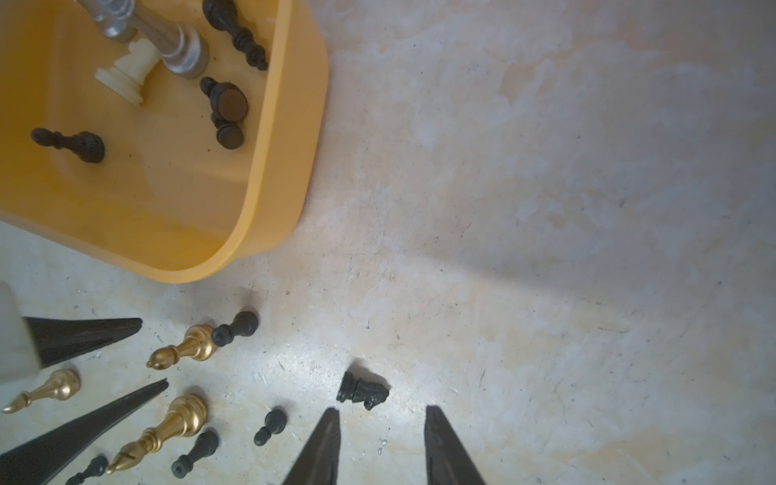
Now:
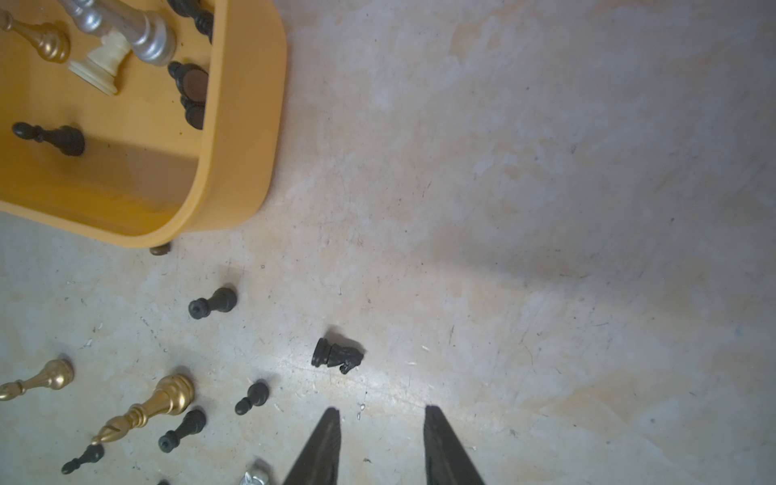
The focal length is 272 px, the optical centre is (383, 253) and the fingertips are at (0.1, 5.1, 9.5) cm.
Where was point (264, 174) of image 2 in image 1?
[298, 202]
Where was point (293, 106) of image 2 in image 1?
[330, 132]
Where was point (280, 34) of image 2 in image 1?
[325, 61]
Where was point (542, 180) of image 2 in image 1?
[588, 231]
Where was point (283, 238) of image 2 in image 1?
[311, 266]
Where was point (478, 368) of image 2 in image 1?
[508, 414]
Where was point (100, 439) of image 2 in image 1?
[115, 467]
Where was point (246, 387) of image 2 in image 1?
[263, 414]
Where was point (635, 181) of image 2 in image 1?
[684, 241]
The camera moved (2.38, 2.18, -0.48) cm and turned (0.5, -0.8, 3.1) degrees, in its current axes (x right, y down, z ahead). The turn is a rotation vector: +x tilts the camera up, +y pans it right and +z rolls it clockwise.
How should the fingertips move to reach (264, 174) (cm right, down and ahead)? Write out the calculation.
In image 1: (298, 202)
Lens distortion: small
Corrected for the turn = (298, 202) rotated by (-0.5, 0.8, -3.1) degrees = (300, 209)
Disparity in x = 300 - 264 = 36 px
Pixels from centre = 300 - 383 = -83 px
Depth = (focal length * move right - pixels from centre * move ahead) / disparity = (272 * 2.38 - (-83) * (-0.48)) / 36 = (647.36 - 39.84) / 36 = 607.52 / 36 = 16.9 cm
Right of the camera ≈ -7.4 cm
Down from the camera ≈ -4.6 cm
From the fingertips = (right, down, depth) - fingertips = (-7.4, -4.6, 16.9) - (0.1, 5.1, 9.5) = (-7.5, -9.7, 7.4) cm
Between the fingers? no
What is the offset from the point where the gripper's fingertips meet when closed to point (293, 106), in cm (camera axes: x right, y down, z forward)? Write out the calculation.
In image 1: (330, 132)
Lens distortion: small
Corrected for the turn = (330, 132) rotated by (-0.5, 0.8, -3.1) degrees = (328, 138)
Disparity in x = 328 - 293 = 35 px
Pixels from centre = 328 - 383 = -55 px
Depth = (focal length * move right - pixels from centre * move ahead) / disparity = (272 * 2.38 - (-55) * (-0.48)) / 35 = (647.36 - 26.4) / 35 = 620.96 / 35 = 17.7 cm
Right of the camera ≈ -5.9 cm
Down from the camera ≈ -8.9 cm
From the fingertips = (right, down, depth) - fingertips = (-5.9, -8.9, 17.7) - (0.1, 5.1, 9.5) = (-6.0, -14.0, 8.2) cm
Between the fingers? no
